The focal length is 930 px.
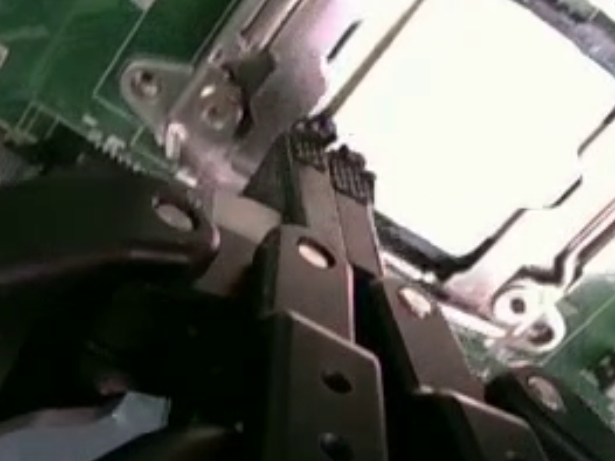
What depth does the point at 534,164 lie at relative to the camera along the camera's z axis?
6.53 inches

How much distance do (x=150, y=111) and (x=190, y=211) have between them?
5.7 centimetres

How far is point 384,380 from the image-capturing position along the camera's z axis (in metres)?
0.112

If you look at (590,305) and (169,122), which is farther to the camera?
(590,305)

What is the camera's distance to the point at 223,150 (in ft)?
0.553

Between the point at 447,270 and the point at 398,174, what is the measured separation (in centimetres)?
2.5

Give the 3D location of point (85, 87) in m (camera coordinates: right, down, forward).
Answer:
(-0.040, -0.026, 0.166)

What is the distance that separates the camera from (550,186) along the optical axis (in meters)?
0.168

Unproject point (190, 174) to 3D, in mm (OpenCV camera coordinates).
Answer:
(-22, -10, 173)

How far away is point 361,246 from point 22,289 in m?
0.058

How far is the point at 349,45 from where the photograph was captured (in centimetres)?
15.5

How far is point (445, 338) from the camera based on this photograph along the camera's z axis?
0.405ft

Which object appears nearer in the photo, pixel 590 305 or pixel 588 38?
pixel 588 38

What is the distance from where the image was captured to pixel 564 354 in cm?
19.7

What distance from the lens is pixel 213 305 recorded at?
109 mm

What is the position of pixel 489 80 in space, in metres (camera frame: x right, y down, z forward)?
(0.030, -0.025, 0.157)

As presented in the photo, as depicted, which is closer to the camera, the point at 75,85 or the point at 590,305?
the point at 75,85

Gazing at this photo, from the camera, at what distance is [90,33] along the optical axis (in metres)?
0.161

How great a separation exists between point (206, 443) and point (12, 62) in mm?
102

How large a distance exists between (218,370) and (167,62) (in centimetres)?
7.3

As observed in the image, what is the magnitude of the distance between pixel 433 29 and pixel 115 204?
70 millimetres
